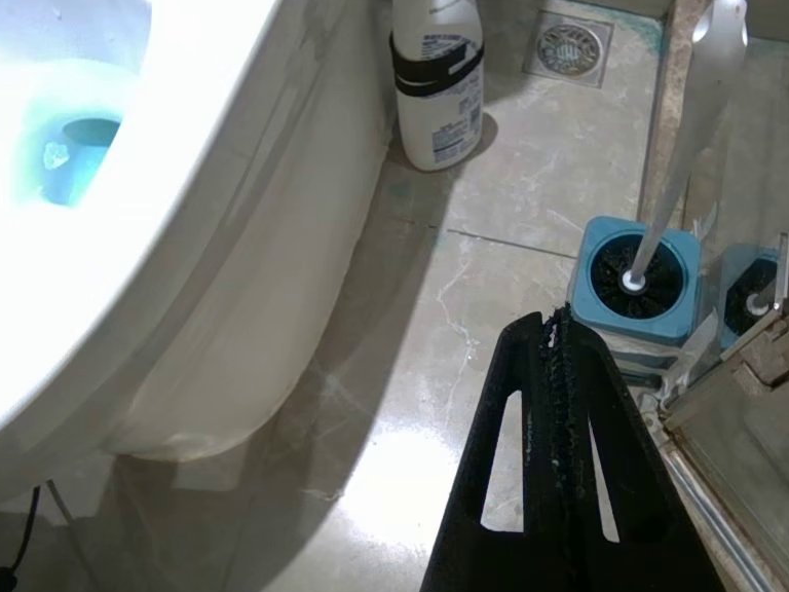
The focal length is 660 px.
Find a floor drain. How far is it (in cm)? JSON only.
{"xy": [569, 40], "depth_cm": 83.6}
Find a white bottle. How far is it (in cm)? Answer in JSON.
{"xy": [437, 45], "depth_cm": 59.3}
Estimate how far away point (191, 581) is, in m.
0.649
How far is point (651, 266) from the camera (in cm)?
55.6
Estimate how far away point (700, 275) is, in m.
0.551
